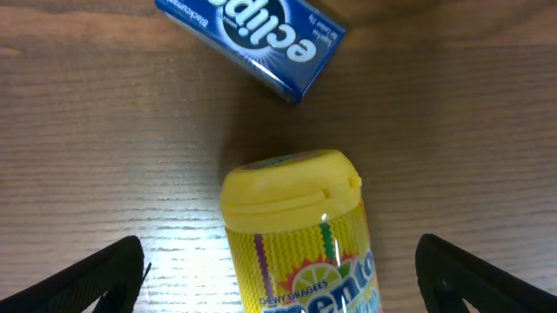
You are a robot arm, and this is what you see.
| in-plane offset from the tool axis to the blue gum pack at <253, 30> | 1.0 cm to the left / 7.0 cm up |
| left/right shift for the yellow mint bottle at <296, 235> | 0.7 cm to the right |
| the blue gum pack at <253, 30> depth | 12.0 cm |
